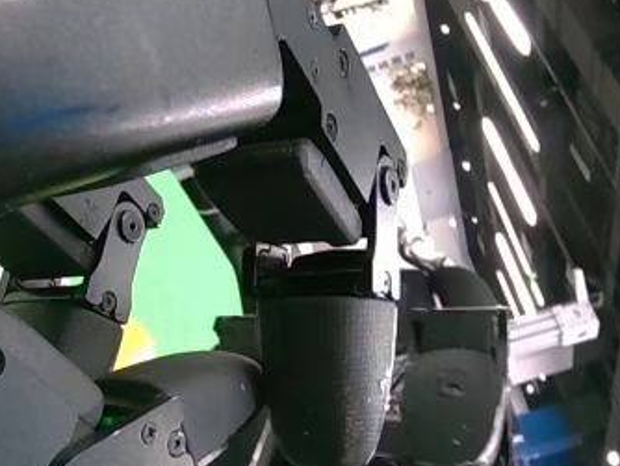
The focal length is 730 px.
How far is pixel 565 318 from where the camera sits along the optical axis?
2441 millimetres

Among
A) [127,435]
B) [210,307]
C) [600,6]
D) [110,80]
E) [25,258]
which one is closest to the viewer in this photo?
[110,80]

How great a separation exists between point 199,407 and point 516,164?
207.95 inches

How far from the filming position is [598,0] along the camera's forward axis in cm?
432.2

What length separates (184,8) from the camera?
78 mm

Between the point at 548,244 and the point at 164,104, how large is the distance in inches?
209.10

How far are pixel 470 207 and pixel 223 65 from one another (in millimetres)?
5354

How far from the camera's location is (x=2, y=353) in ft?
0.27

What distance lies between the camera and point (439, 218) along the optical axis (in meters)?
5.20

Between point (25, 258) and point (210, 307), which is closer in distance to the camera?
point (25, 258)

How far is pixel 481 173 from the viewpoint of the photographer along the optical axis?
526.7cm

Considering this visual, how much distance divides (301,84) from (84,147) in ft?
0.16

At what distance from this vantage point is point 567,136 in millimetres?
5082

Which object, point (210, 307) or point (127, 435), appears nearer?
point (127, 435)

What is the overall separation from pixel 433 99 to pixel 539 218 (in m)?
1.11

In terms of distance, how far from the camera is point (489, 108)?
5219 mm

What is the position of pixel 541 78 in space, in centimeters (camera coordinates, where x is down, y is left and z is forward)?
(-103.6, -157.1, 512.8)

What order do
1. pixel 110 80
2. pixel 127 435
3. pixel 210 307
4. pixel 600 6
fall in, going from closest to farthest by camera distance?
pixel 110 80 → pixel 127 435 → pixel 210 307 → pixel 600 6

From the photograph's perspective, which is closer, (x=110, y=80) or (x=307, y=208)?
(x=110, y=80)

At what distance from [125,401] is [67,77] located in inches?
2.30

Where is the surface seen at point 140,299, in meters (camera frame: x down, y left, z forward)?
(0.056, 0.140, 0.600)

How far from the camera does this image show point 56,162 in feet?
0.21

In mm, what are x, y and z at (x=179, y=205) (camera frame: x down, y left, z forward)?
(-29, 141, 794)
